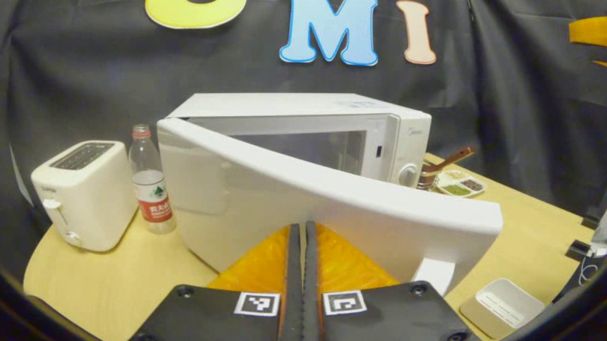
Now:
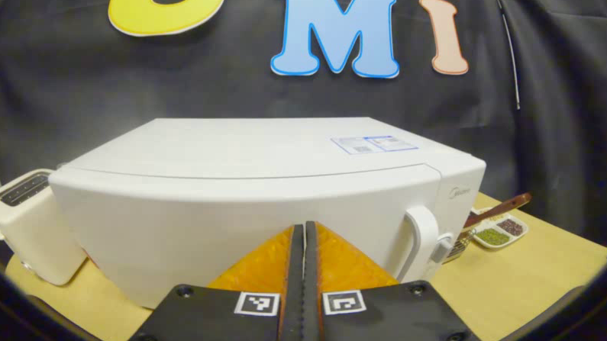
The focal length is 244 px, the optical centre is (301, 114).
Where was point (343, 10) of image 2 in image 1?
[335, 12]
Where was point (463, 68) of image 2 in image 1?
[431, 59]
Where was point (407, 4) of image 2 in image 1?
[386, 7]
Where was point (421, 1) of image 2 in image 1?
[398, 3]
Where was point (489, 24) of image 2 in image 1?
[458, 22]
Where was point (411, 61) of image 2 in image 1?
[388, 52]
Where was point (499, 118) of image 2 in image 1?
[464, 101]
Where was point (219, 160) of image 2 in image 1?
[274, 108]
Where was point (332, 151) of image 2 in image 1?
[336, 106]
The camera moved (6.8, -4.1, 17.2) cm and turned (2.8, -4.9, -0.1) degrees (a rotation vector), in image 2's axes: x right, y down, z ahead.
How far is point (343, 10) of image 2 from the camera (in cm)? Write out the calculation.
In image 1: (335, 12)
Lens distortion: too large to triangulate
Depth by eye ≈ 59.8 cm
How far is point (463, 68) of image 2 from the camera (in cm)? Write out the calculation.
In image 1: (431, 59)
Lens distortion: too large to triangulate
Depth by eye ≈ 71.5 cm
